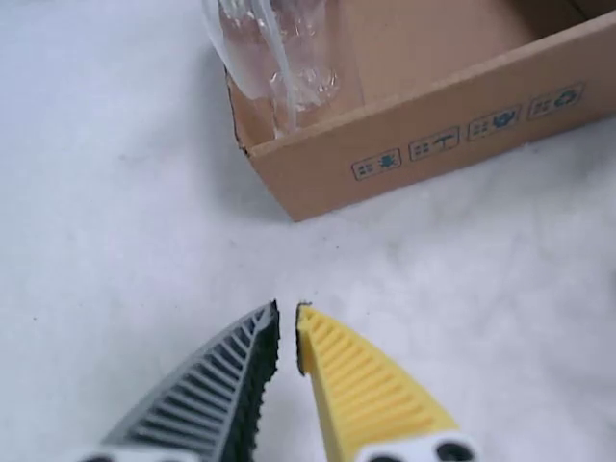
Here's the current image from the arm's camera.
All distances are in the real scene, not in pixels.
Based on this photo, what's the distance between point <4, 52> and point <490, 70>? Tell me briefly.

Roughly 32.1cm in a straight line.

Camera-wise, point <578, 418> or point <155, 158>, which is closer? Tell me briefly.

Point <578, 418>, it seems.

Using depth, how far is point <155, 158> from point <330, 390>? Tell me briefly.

~16.8cm

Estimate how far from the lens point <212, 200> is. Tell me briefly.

20.2cm from the camera.

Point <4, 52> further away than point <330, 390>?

yes

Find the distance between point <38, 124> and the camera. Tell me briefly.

About 25.5cm.

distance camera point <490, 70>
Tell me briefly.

Somewhere near 13.3cm.

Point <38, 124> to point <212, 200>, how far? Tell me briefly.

That's roughly 13.4cm.

